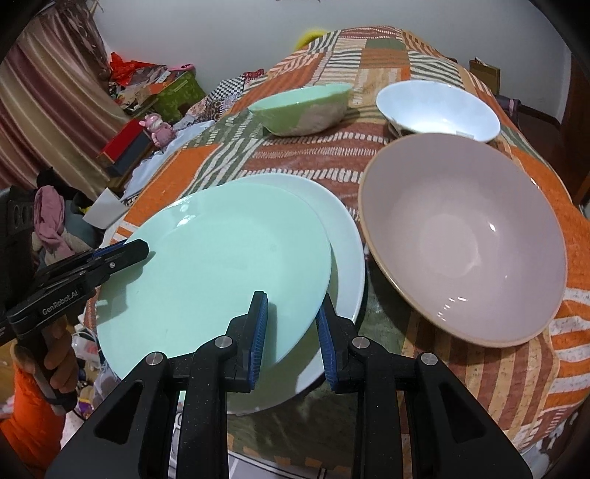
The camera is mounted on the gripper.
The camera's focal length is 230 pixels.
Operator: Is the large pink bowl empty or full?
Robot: Empty
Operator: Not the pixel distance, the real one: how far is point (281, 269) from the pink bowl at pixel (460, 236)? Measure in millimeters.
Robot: About 137 mm.
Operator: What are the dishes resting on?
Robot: They are on a surface covered with a colourful patterned cloth.
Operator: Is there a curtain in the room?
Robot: Yes, a striped curtain hangs on the left side.
